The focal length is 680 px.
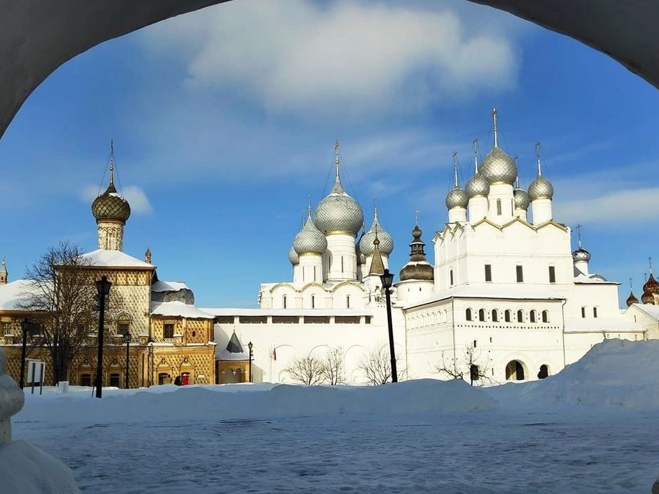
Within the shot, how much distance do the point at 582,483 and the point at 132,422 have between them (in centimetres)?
901

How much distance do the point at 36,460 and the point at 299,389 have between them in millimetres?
12699

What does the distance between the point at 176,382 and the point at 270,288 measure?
22.2m

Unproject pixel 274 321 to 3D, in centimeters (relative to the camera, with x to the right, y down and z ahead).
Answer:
(-443, 601, 5471)

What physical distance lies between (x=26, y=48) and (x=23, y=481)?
171 cm

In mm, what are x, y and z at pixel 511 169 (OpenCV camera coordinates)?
(15074, -6446, 55730)

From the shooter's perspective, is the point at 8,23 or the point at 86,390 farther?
the point at 86,390

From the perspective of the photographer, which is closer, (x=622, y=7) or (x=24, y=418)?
(x=622, y=7)

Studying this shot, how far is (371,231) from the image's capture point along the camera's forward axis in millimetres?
75091

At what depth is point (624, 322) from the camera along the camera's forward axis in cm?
5495

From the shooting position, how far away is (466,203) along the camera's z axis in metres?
59.7

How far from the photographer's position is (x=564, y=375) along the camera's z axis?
60.2 feet

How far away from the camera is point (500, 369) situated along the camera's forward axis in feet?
163

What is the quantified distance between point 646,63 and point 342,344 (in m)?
50.7

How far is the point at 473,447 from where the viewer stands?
7.14 metres

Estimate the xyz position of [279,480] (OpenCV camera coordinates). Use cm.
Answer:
(-39, 181, 520)

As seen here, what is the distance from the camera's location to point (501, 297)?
1999 inches

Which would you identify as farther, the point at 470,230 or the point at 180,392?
the point at 470,230

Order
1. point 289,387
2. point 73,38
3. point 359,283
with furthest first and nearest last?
point 359,283
point 289,387
point 73,38

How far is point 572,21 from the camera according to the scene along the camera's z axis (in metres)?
3.76

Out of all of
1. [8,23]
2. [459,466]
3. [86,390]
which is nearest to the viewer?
[8,23]

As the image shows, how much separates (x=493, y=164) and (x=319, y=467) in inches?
2066

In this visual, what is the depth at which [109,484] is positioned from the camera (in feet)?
16.9
